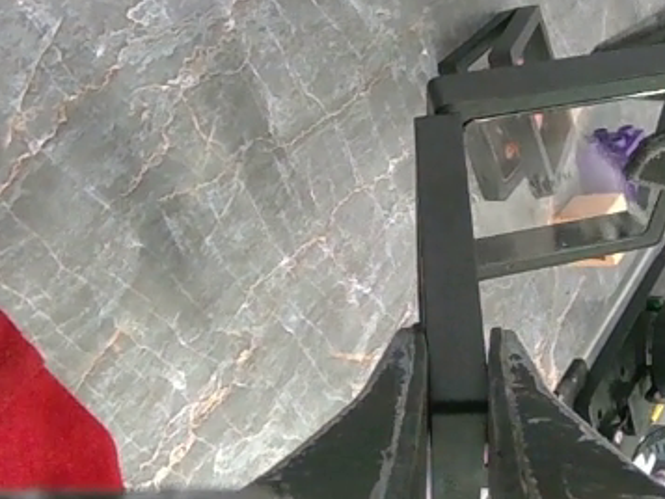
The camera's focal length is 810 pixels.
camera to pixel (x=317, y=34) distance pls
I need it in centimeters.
28.8 cm
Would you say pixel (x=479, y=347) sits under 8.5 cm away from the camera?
no
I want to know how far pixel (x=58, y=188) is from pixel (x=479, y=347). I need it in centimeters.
13.0 cm
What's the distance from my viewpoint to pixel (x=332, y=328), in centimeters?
29.2 cm
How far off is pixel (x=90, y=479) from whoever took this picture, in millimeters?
204 mm
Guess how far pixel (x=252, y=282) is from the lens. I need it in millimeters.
265 mm
